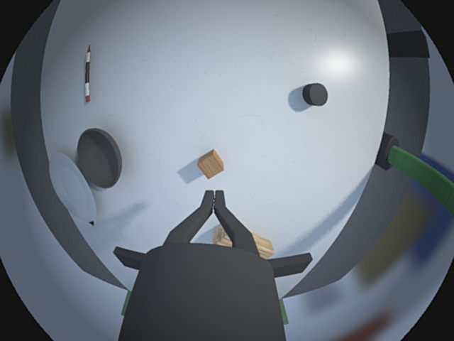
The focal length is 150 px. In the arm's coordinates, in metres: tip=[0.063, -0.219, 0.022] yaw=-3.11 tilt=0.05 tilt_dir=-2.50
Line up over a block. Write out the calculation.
Block: pixel (211, 164)
Going straight down, the gripper lands at: (215, 166)
Offset right in the image ~ -0.007 m
Offset up in the image ~ 0.003 m
Image right, in the arm's axes = (cos(yaw), sin(yaw)) = (cos(-3.11), sin(-3.11)) = (-1.000, -0.032)
Image up, in the arm's axes = (-sin(yaw), cos(yaw)) = (0.032, -1.000)
Move = offset right * image right + offset up * image up = -0.007 * (-1.000, -0.032) + 0.003 * (0.032, -1.000) = (0.007, -0.003) m
Target = tip + move = (0.063, -0.219) + (0.007, -0.003) = (0.070, -0.222) m
Length of the move = sqrt(0.007**2 + (-0.003)**2) = 0.008 m
Lined up before the move (within 0.02 m)? 0.008 < 0.02, so yes
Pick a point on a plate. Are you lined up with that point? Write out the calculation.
Plate: pixel (72, 187)
Going straight down, the gripper lands at: (215, 166)
Offset right in the image ~ -0.354 m
Offset up in the image ~ -0.054 m
Image right, in the arm's axes = (cos(yaw), sin(yaw)) = (cos(-3.11), sin(-3.11)) = (-1.000, -0.032)
Image up, in the arm's axes = (-sin(yaw), cos(yaw)) = (0.032, -1.000)
Move = offset right * image right + offset up * image up = -0.354 * (-1.000, -0.032) + (-0.054) * (0.032, -1.000) = (0.352, 0.065) m
Target = tip + move = (0.063, -0.219) + (0.352, 0.065) = (0.415, -0.154) m
Length of the move = sqrt(0.352**2 + 0.065**2) = 0.358 m
Lined up (within 0.02 m)? 0.358 >= 0.02, so no
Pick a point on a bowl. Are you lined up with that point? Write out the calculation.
Bowl: pixel (99, 158)
Going straight down, the gripper lands at: (215, 166)
Offset right in the image ~ -0.210 m
Offset up in the image ~ 0.013 m
Image right, in the arm's axes = (cos(yaw), sin(yaw)) = (cos(-3.11), sin(-3.11)) = (-1.000, -0.032)
Image up, in the arm's axes = (-sin(yaw), cos(yaw)) = (0.032, -1.000)
Move = offset right * image right + offset up * image up = -0.210 * (-1.000, -0.032) + 0.013 * (0.032, -1.000) = (0.210, -0.006) m
Target = tip + move = (0.063, -0.219) + (0.210, -0.006) = (0.273, -0.225) m
Length of the move = sqrt(0.210**2 + (-0.006)**2) = 0.210 m
Lined up (within 0.02 m)? 0.210 >= 0.02, so no
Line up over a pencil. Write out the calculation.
Pencil: pixel (87, 75)
Going straight down, the gripper lands at: (215, 166)
Offset right in the image ~ -0.213 m
Offset up in the image ~ 0.160 m
Image right, in the arm's axes = (cos(yaw), sin(yaw)) = (cos(-3.11), sin(-3.11)) = (-1.000, -0.032)
Image up, in the arm's axes = (-sin(yaw), cos(yaw)) = (0.032, -1.000)
Move = offset right * image right + offset up * image up = -0.213 * (-1.000, -0.032) + 0.160 * (0.032, -1.000) = (0.218, -0.153) m
Target = tip + move = (0.063, -0.219) + (0.218, -0.153) = (0.281, -0.372) m
Length of the move = sqrt(0.218**2 + (-0.153)**2) = 0.266 m
Lined up before the move (within 0.02 m)? 0.266 >= 0.02, so no
